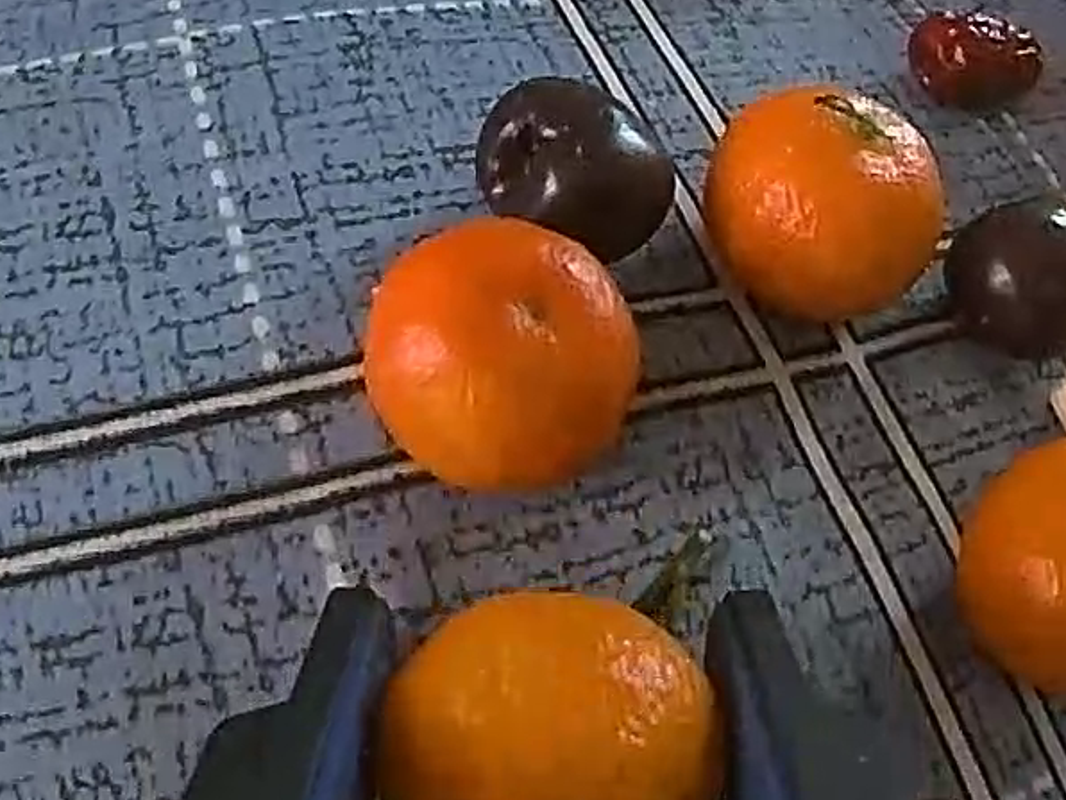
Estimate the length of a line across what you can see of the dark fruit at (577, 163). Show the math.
Real size ≈ 2.9 cm
Edges: (485, 123), (668, 204)
Size in pixels = √((668 − 485)² + (204 − 123)²) = 200 px
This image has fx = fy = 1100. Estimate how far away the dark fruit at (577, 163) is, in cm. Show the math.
Distance = focal length × real size ÷ size in pixels = 1100 × 2.9 ÷ 200 = 15.9 cm
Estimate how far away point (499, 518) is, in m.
0.142
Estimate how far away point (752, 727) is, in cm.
9.8
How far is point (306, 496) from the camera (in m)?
0.138
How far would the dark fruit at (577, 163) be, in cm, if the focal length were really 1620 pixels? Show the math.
Distance = focal length × real size ÷ size in pixels = 1620 × 2.9 ÷ 200 = 23.5 cm
